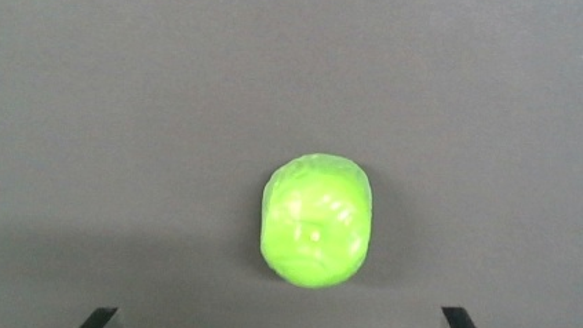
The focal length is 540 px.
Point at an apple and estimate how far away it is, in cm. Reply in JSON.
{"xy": [317, 219], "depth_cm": 29.6}
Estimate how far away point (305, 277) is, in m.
0.308
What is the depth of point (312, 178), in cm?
30.2
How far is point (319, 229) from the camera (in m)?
0.296
